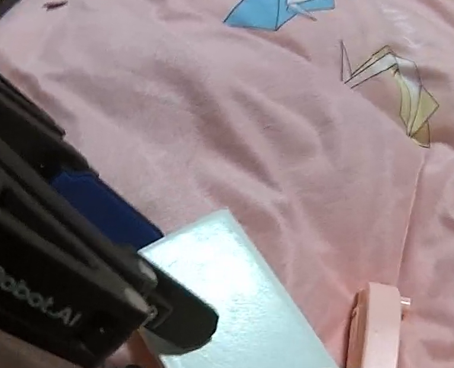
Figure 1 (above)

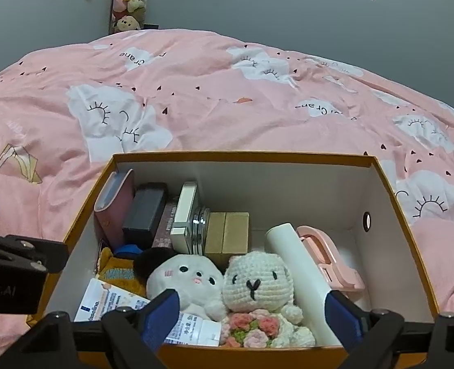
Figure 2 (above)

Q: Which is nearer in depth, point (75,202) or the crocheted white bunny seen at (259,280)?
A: crocheted white bunny seen at (259,280)
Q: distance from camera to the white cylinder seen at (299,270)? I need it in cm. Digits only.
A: 26
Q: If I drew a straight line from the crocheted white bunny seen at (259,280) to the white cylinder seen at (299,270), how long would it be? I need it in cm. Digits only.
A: 5
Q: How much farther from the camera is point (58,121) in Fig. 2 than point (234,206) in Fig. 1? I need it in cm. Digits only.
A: 22
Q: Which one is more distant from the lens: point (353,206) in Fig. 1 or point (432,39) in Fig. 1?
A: point (432,39) in Fig. 1
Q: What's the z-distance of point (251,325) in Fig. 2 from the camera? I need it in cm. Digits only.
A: 21
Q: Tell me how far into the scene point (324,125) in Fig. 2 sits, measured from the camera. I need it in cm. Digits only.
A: 53
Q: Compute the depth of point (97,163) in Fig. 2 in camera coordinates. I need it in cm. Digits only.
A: 46
